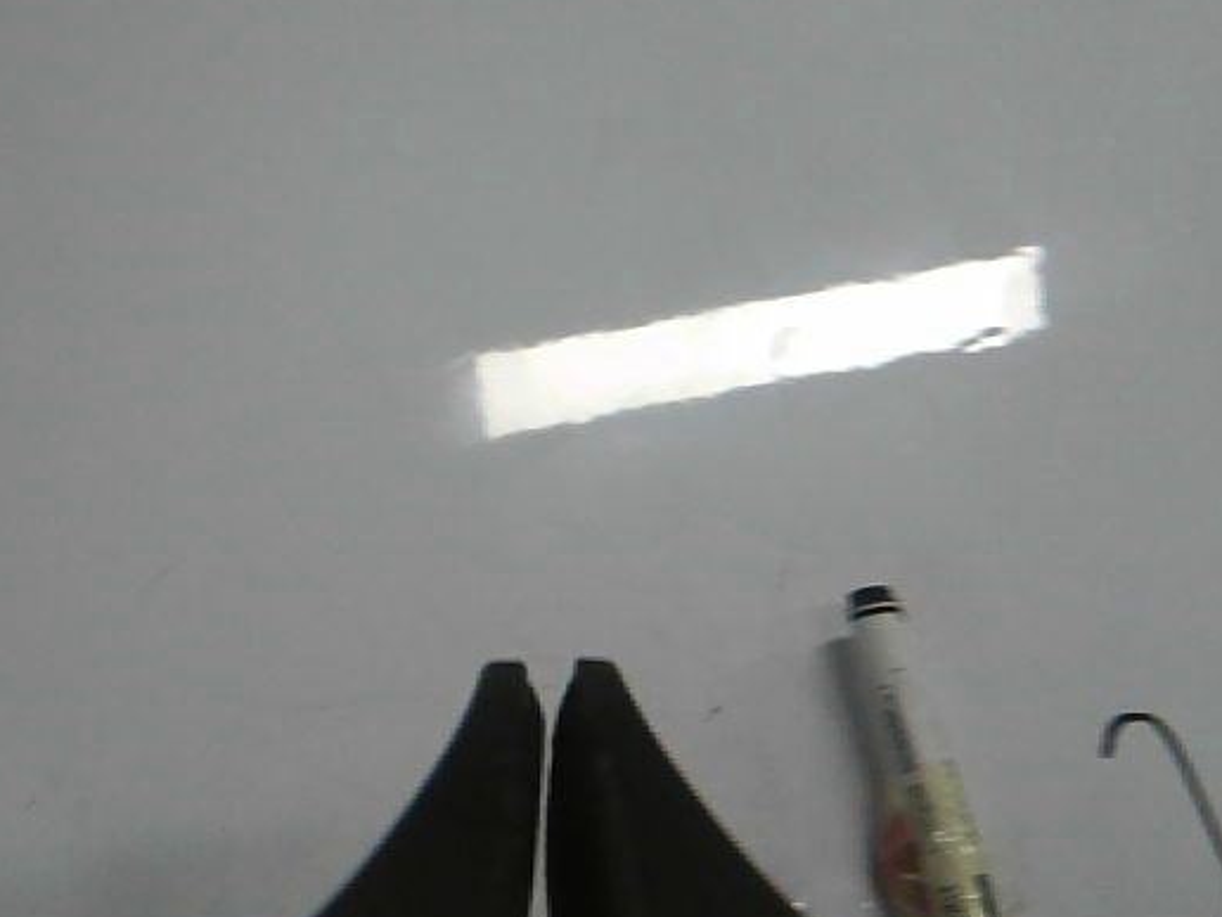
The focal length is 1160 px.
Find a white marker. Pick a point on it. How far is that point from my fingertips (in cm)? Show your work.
Where the fingertips would meet: at (544, 744), depth ≈ 11.6 cm
White marker: at (929, 851), depth ≈ 31.2 cm
Ahead = object depth - fingertip depth = 31.2 - 11.6 = 19.6 cm
Right of the fingertips ≈ 10.1 cm
Down from the fingertips ≈ 8.3 cm
Distance = √(ahead² + right² + down²) = √(19.6² + 10.1² + 8.3²) = 23.6 cm
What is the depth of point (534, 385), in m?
0.389
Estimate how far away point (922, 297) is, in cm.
40.9
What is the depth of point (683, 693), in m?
0.348
